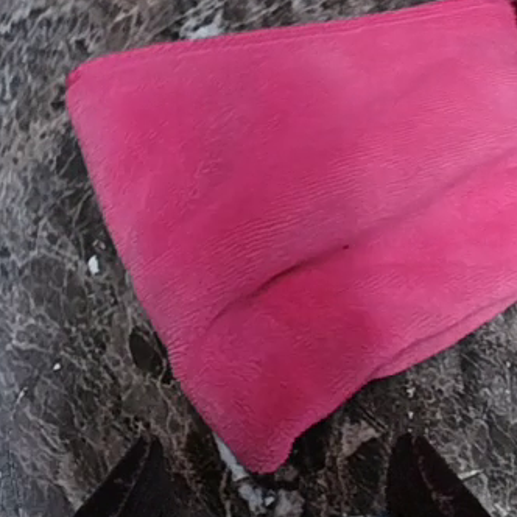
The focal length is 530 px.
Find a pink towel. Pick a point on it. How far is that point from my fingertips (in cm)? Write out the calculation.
Where the fingertips would meet: at (280, 460), depth ≈ 9.4 cm
Pink towel: at (329, 196), depth ≈ 16.6 cm
Forward = object depth − fingertip depth = 16.6 − 9.4 = 7.2 cm
Right of the fingertips ≈ 1.6 cm
Down from the fingertips ≈ -5.0 cm
Straight-line distance = √(forward² + right² + down²) = √(7.2² + 1.6² + (-5.0)²) = 8.9 cm
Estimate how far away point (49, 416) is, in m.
0.142
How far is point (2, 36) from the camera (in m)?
0.164
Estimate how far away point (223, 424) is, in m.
0.137
